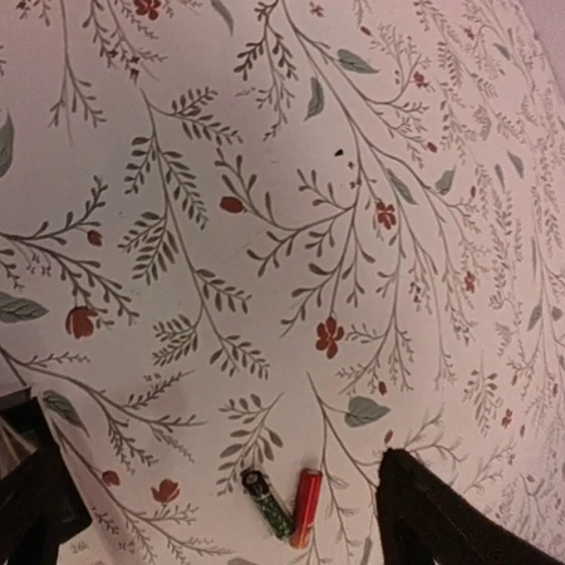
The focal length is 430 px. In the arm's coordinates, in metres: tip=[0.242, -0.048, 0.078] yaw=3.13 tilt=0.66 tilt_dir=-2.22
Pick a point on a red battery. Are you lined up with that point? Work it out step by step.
Red battery: at (310, 482)
Going straight down, the gripper lands at: (141, 401)
Error right in the image ≈ 0.079 m
Error up in the image ≈ -0.050 m
Image right, in the arm's axes = (cos(yaw), sin(yaw)) = (cos(3.13), sin(3.13)) = (-1.000, 0.012)
Image up, in the arm's axes = (-sin(yaw), cos(yaw)) = (-0.012, -1.000)
Move = error right × image right + error up × image up = 0.079 × (-1.000, 0.012) + (-0.050) × (-0.012, -1.000) = (-0.078, 0.051) m
New position = tip + move = (0.242, -0.048) + (-0.078, 0.051) = (0.164, 0.003) m
Distance to move = √((-0.078)² + 0.051²) = 0.093 m
Lined up (within 0.02 m)? 0.093 ≥ 0.02, so no
